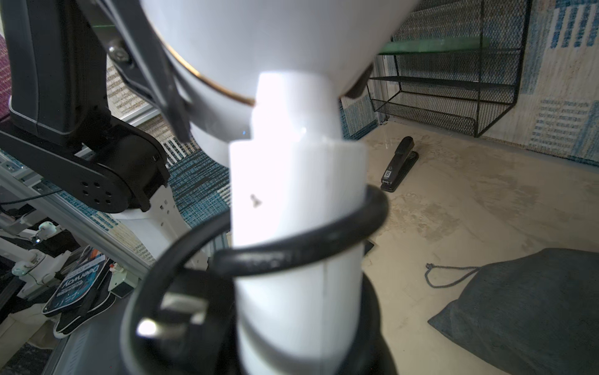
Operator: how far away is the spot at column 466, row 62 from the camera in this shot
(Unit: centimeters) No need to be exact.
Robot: Maybe 52 centimeters.
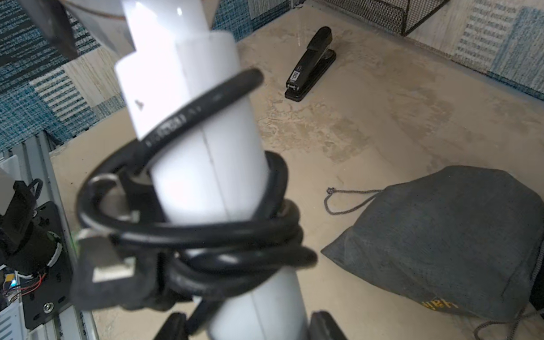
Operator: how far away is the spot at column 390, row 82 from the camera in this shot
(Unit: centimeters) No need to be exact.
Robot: Maybe 59 centimeters.
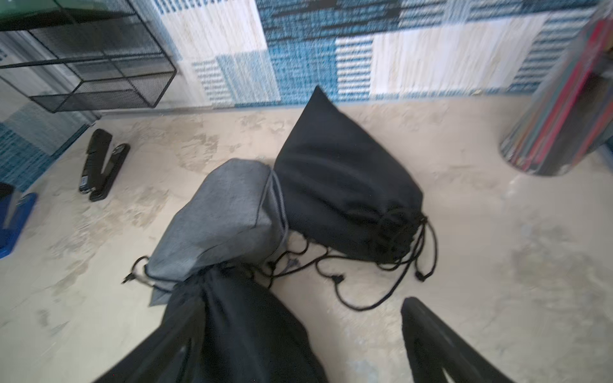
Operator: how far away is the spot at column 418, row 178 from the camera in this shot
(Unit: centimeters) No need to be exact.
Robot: Maybe 34 centimeters.
